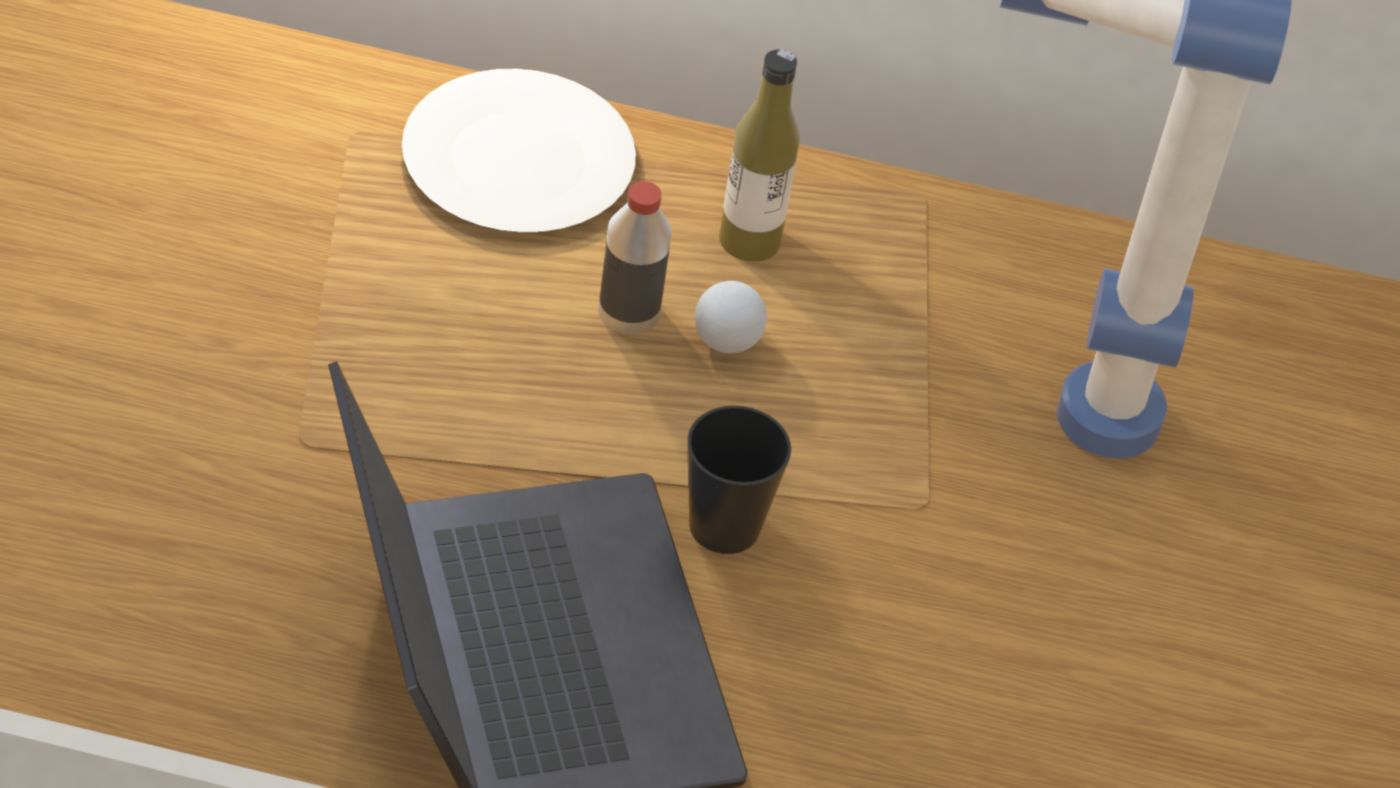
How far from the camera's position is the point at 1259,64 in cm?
254.0

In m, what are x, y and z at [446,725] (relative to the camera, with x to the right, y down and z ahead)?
(-0.199, 0.261, 2.499)

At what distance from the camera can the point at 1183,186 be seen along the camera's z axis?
266.8 cm

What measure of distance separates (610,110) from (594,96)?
24mm

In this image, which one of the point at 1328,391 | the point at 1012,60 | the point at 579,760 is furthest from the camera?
the point at 1012,60

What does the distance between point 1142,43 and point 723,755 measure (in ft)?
3.307

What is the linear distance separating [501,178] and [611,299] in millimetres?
213

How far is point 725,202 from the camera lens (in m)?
3.003

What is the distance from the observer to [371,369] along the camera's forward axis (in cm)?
288.3

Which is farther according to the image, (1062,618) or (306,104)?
(306,104)

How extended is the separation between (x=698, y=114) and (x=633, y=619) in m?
0.896

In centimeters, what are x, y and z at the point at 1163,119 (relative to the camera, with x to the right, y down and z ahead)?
(48.4, -28.7, 332.1)

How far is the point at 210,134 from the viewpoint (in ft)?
10.055

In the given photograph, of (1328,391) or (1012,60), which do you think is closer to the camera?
(1328,391)

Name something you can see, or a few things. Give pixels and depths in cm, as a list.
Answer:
- laptop [547, 631]: 269.1 cm
- plate [518, 150]: 308.7 cm

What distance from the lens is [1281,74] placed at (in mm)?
3245

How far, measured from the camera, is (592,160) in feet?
10.124

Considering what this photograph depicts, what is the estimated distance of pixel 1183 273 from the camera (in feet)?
9.058
